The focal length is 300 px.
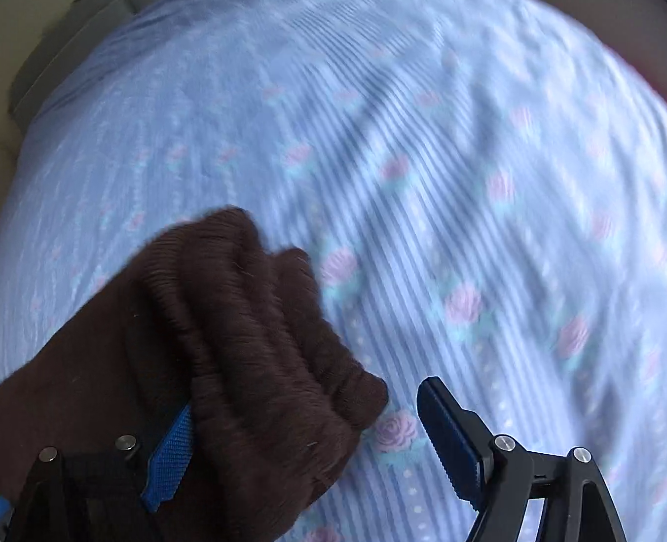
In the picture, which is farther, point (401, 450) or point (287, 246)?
point (287, 246)

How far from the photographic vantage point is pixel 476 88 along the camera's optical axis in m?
0.174

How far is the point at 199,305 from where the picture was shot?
101 millimetres

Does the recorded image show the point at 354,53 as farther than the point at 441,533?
Yes

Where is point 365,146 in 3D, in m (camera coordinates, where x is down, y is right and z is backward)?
(-0.077, 0.020, -0.175)

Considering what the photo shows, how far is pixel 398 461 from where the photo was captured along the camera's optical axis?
111 millimetres

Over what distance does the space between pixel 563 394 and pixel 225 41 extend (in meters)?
0.509

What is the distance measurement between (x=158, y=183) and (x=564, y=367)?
0.306 metres

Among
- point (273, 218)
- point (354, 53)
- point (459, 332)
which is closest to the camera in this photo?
point (459, 332)

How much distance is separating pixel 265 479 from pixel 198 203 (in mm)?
180

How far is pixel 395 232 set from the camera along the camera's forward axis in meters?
0.150

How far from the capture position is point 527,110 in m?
0.157

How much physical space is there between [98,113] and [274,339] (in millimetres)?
590

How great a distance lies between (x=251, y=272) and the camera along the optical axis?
11.6 cm

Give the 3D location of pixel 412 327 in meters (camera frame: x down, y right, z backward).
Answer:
(0.025, 0.036, -0.132)

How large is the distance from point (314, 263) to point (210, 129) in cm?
17.0

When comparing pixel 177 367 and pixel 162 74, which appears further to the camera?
pixel 162 74

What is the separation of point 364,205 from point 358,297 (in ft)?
0.165

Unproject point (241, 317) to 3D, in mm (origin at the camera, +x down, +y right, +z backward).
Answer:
(16, -32, -102)

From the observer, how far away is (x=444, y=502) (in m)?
0.099

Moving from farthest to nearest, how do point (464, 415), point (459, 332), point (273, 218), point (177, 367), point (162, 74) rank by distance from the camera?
point (162, 74)
point (273, 218)
point (459, 332)
point (177, 367)
point (464, 415)

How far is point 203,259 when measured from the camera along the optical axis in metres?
0.105

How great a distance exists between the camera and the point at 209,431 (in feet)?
0.284
